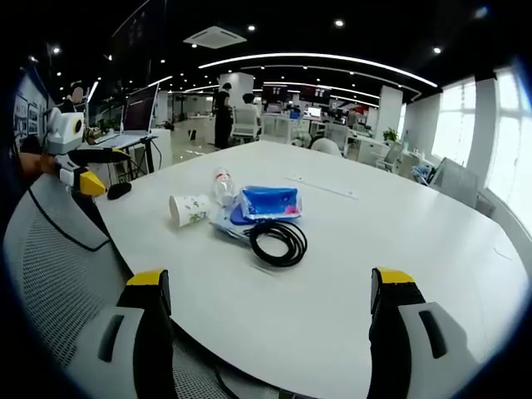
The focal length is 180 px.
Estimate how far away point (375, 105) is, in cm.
457.9
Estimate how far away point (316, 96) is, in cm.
285.2
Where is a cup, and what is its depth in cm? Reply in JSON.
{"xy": [189, 209], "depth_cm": 33.7}
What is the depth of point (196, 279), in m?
0.243
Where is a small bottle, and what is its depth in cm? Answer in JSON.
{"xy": [222, 186], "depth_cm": 44.6}
